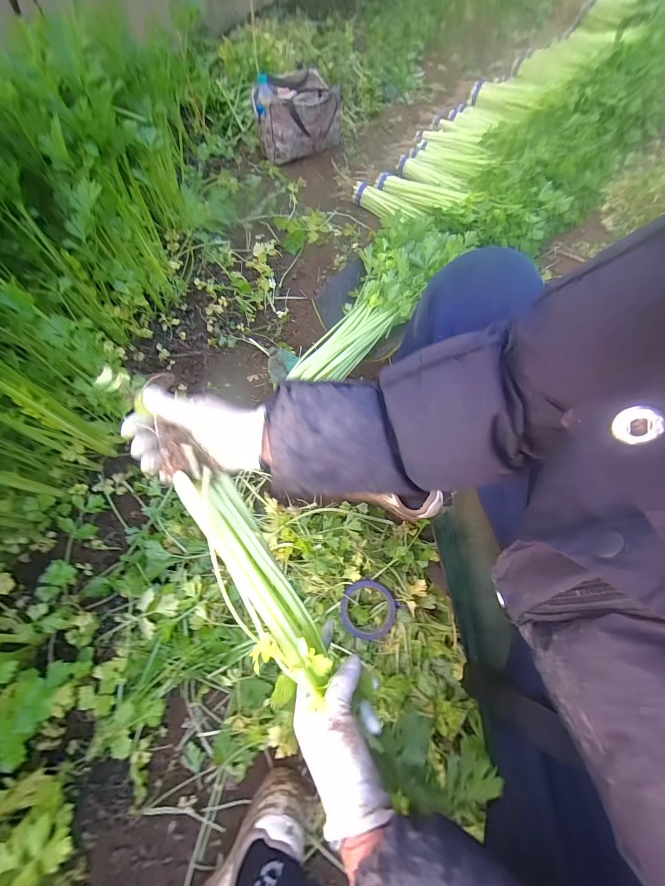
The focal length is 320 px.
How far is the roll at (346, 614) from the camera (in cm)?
60.3
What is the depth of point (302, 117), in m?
0.978
